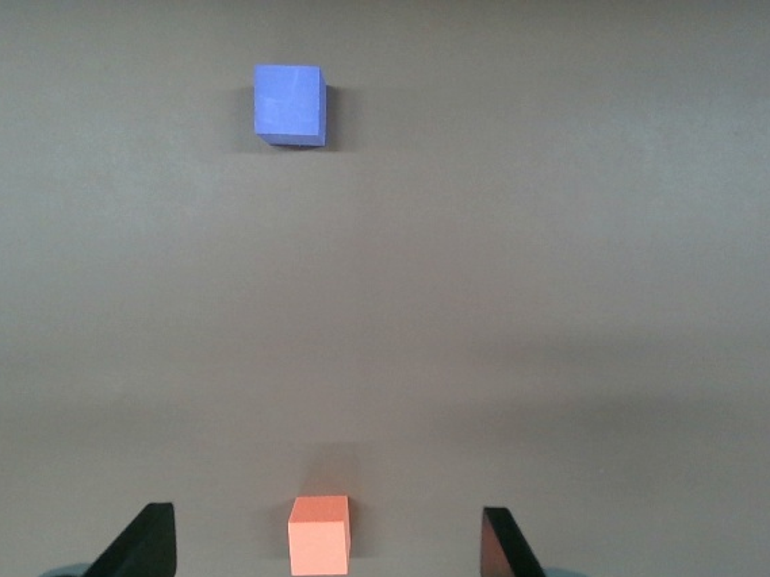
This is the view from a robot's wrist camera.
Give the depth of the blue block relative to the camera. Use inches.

18.7

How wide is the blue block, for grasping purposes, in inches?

2.5

